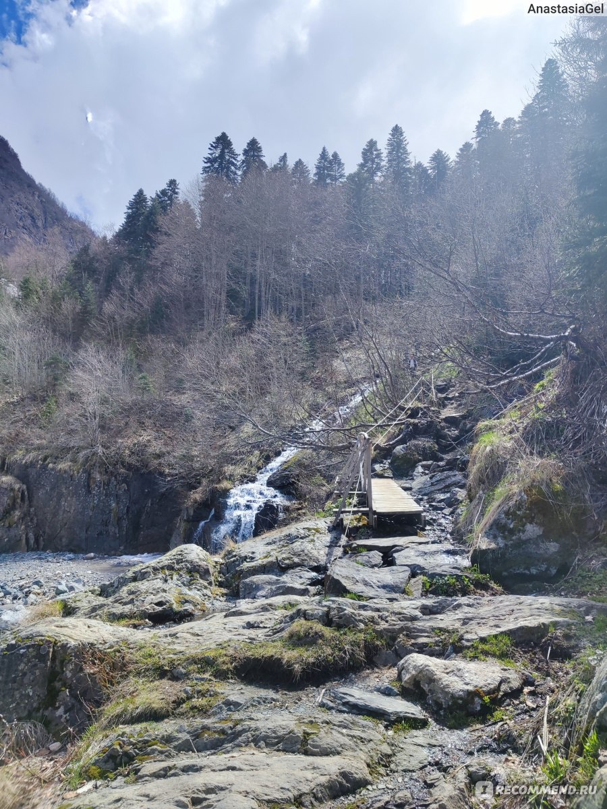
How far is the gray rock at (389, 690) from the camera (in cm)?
385.9
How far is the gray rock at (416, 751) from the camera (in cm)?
311.7
